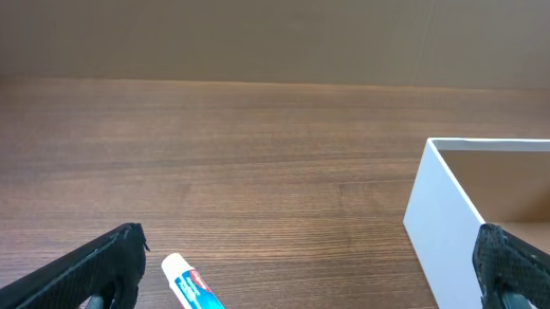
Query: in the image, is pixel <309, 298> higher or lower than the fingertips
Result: Lower
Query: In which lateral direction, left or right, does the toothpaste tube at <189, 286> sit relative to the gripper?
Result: Left
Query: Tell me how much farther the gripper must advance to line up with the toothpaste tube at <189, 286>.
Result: 9.7 centimeters
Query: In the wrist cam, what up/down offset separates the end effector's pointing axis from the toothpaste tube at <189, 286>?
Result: 14.4 centimeters down
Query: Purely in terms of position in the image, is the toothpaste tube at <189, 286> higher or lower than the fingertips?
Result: Lower
